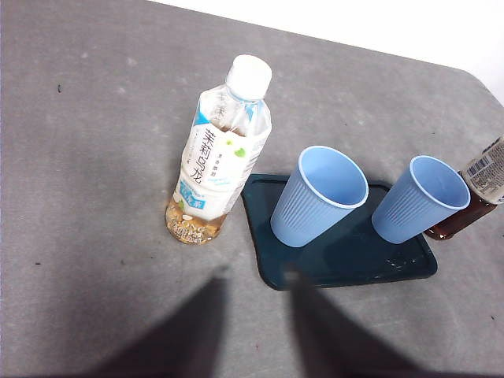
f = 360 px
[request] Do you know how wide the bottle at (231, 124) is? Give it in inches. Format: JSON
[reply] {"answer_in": 2.3}
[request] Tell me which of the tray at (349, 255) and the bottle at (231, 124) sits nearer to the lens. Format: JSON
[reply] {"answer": "bottle"}
